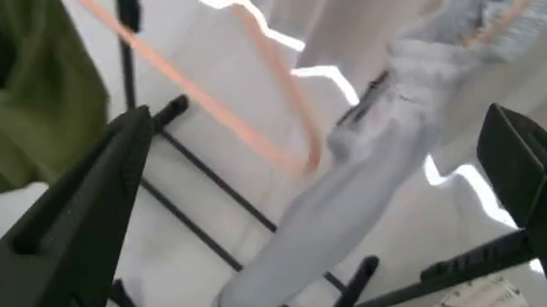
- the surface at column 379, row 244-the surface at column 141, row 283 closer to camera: The surface at column 141, row 283
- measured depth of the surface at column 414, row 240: 1.33 metres
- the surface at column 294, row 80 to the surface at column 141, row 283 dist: 0.78 metres
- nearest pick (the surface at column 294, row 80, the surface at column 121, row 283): The surface at column 121, row 283
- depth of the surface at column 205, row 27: 1.48 metres
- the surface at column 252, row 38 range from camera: 1.51 metres
